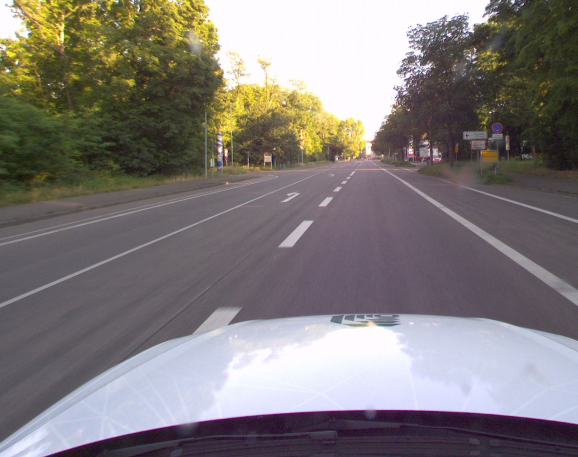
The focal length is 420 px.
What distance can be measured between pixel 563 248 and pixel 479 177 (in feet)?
59.9

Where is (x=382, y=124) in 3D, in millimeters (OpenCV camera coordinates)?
(15834, -17197, 67747)

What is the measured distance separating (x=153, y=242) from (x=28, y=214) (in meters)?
9.95

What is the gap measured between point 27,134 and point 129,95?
1157cm

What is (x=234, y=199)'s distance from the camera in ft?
61.2

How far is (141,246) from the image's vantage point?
9.03 m

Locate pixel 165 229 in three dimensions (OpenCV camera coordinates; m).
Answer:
(-2.86, -0.05, 10.90)

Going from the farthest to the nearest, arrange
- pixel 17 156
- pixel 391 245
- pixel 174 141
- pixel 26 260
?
pixel 174 141 > pixel 17 156 > pixel 26 260 > pixel 391 245

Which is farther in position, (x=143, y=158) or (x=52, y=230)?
(x=143, y=158)

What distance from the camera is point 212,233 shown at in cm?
985

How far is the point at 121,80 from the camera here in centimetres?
3089

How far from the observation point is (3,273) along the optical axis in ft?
24.6

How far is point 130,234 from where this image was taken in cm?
1045

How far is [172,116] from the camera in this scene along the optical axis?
32986mm

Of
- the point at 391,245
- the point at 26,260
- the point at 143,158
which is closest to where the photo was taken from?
the point at 391,245

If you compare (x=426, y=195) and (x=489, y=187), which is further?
(x=489, y=187)

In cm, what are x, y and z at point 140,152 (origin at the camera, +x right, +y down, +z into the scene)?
(-1070, -575, 3292)

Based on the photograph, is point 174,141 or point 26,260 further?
point 174,141

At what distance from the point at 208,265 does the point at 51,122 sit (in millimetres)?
21150

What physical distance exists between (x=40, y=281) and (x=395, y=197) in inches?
467

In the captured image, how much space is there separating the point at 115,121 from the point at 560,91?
96.5ft

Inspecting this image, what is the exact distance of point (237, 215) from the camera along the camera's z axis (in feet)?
41.2

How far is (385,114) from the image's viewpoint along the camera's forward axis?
229ft
